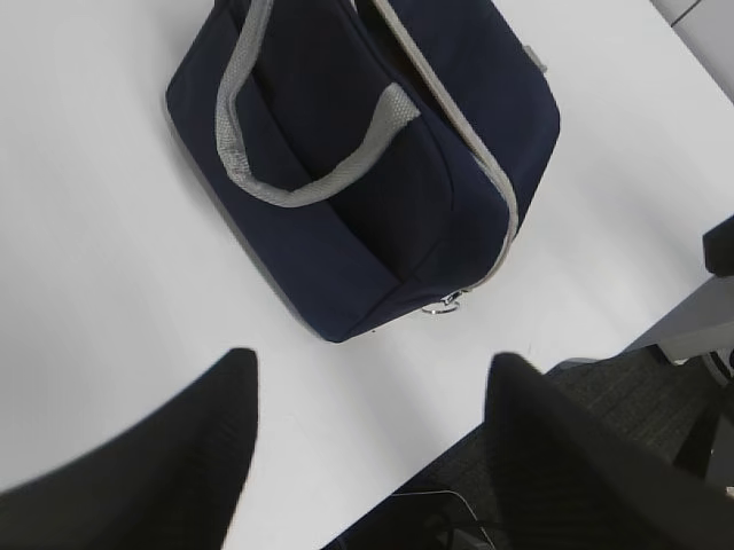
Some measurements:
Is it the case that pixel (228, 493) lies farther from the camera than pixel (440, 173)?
No
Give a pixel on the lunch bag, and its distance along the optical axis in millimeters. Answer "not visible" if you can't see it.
(379, 150), 283 mm
